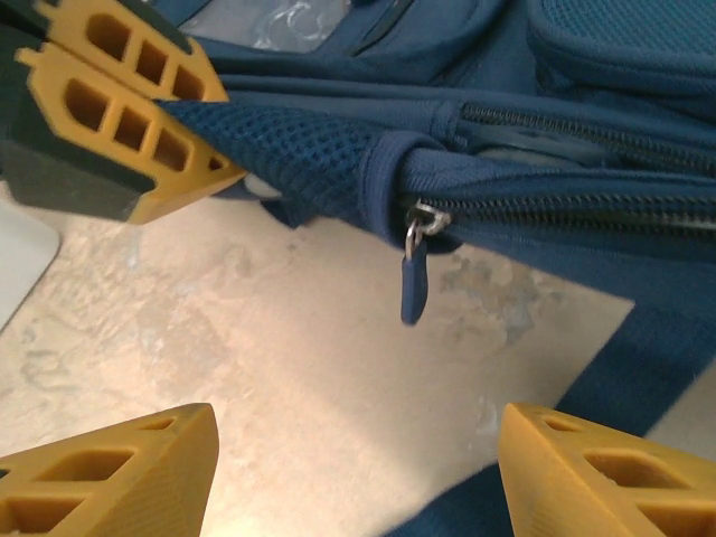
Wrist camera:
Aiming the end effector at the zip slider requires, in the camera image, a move up.
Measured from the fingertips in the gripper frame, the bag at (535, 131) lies 4.5 cm to the right, 5.2 cm up and 4.9 cm forward.
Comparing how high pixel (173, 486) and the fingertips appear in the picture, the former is lower.
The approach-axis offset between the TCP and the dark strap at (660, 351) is 5.1 cm.
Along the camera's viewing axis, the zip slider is 10.1 cm out.
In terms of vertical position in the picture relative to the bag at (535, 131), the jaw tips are further down.
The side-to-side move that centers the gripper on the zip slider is 1.5 cm to the right.
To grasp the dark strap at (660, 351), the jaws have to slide right.
